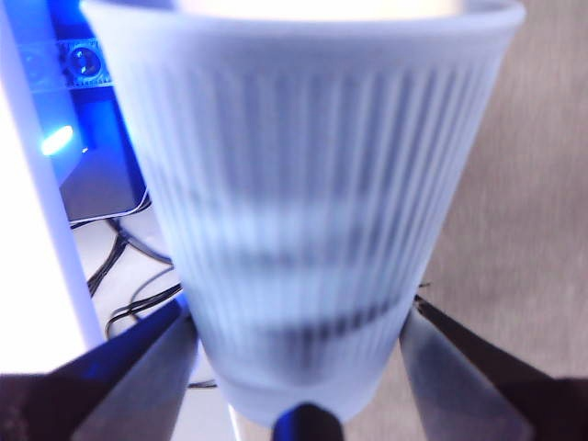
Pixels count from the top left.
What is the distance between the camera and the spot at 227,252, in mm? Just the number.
78
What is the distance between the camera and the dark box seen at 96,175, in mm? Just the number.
741
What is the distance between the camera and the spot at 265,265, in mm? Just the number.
77
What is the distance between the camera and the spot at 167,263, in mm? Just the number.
949
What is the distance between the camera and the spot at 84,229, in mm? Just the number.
881
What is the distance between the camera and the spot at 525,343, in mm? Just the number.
232
